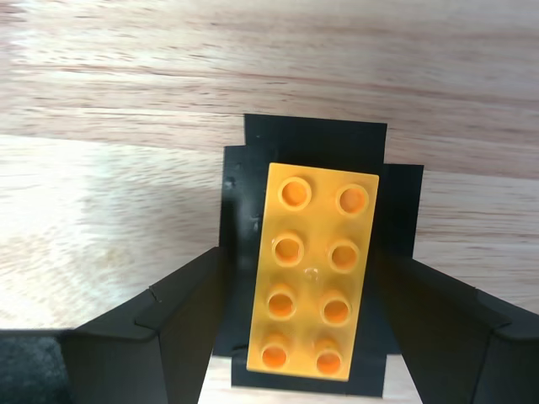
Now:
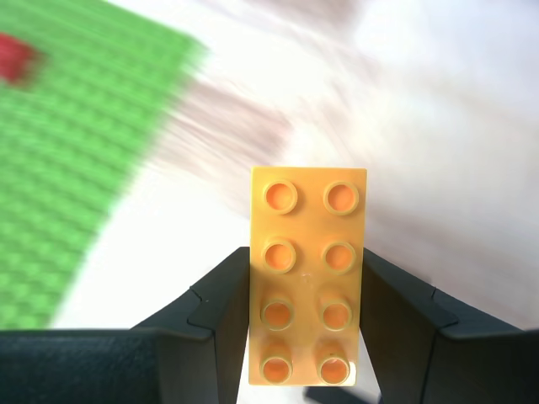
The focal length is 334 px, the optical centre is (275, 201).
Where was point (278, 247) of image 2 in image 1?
moved
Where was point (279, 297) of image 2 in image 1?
moved
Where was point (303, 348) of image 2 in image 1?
moved
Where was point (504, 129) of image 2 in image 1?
out of view
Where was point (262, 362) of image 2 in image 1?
moved
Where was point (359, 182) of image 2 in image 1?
moved
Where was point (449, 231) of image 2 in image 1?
[390, 23]
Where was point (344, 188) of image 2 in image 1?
moved
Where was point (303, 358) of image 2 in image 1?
moved
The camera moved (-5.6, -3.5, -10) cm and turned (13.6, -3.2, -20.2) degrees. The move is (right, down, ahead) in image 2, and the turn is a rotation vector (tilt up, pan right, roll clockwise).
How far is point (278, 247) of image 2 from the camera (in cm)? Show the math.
Match in image 1: it moved, so can't triangulate
Estimated depth ≈ 9.4 cm
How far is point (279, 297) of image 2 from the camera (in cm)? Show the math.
Match in image 1: it moved, so can't triangulate
Estimated depth ≈ 9.6 cm
